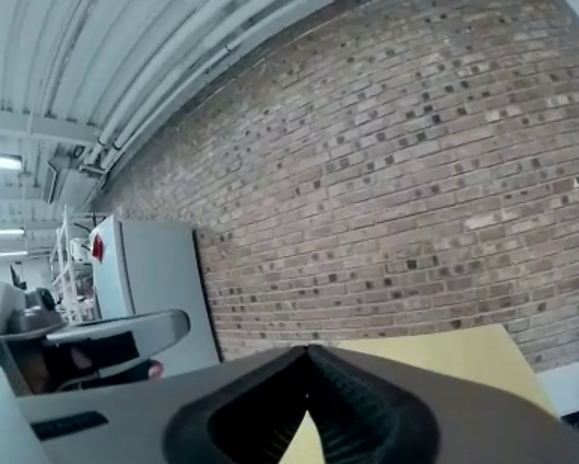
the surface at (480, 213) camera depth (mm): 740
the surface at (313, 85) camera depth (mm): 1114
the surface at (447, 106) camera depth (mm): 779
